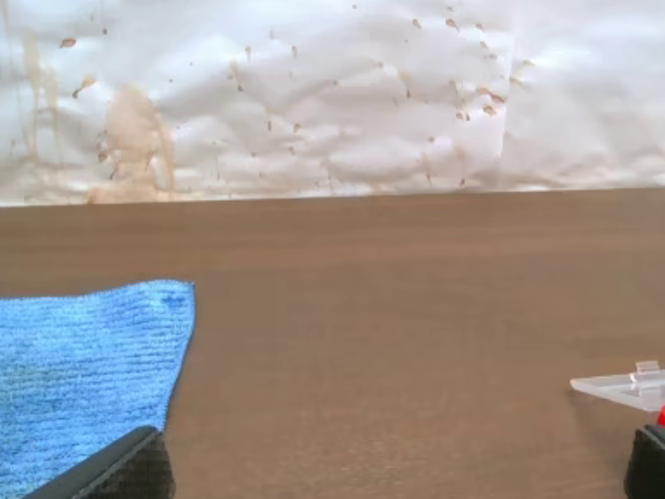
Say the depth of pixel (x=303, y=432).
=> 32.8 centimetres
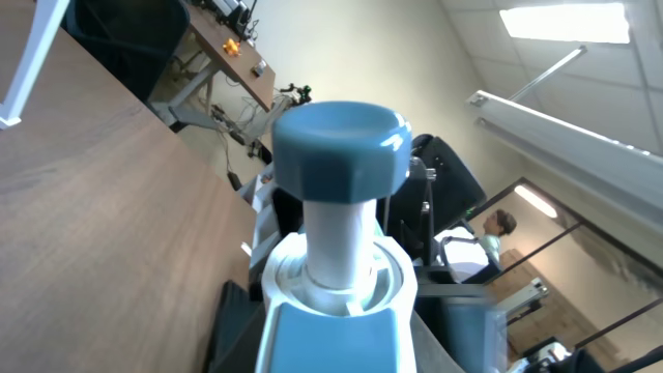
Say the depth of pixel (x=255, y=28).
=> 353.4 centimetres
